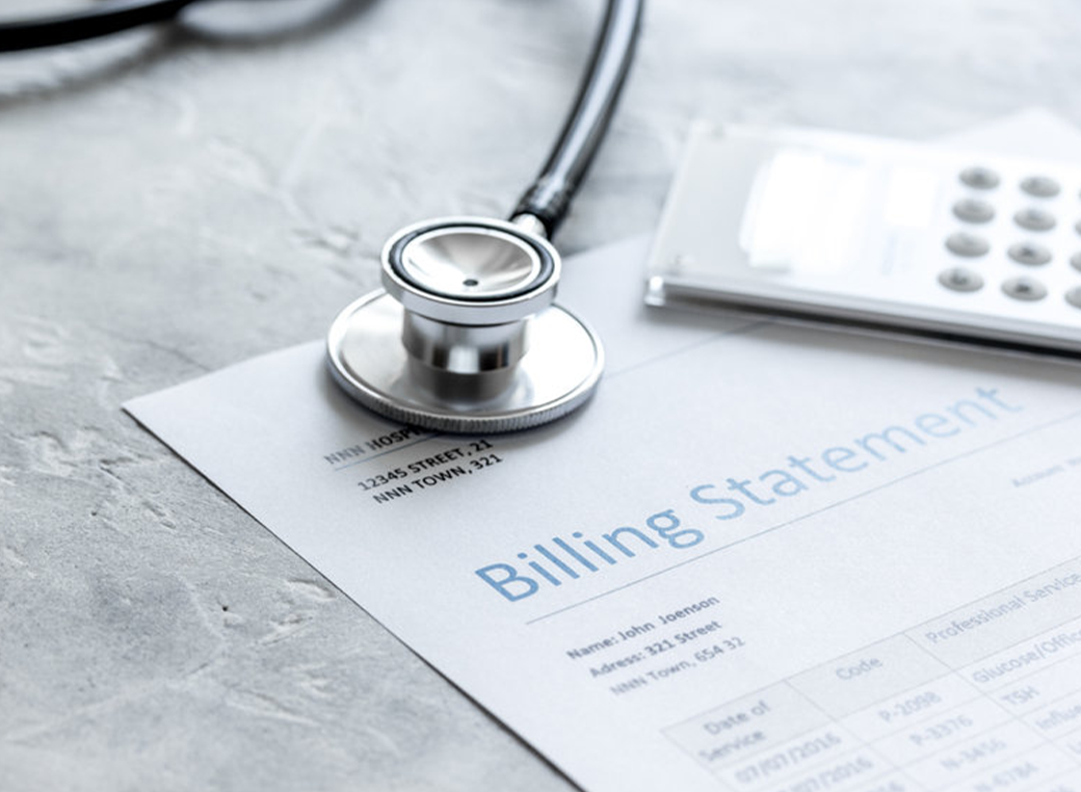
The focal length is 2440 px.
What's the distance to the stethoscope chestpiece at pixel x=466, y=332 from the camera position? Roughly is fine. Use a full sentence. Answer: In this image, the depth of the stethoscope chestpiece at pixel x=466, y=332 is roughly 391 mm.
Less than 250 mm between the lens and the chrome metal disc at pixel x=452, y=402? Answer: No.
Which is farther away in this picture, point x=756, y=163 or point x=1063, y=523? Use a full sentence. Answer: Depth comparison of point x=756, y=163 and point x=1063, y=523: the farther is point x=756, y=163.
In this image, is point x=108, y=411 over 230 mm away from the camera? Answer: Yes.
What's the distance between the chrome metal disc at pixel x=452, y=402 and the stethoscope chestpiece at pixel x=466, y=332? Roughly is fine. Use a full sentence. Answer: The chrome metal disc at pixel x=452, y=402 and the stethoscope chestpiece at pixel x=466, y=332 are 12 mm apart.
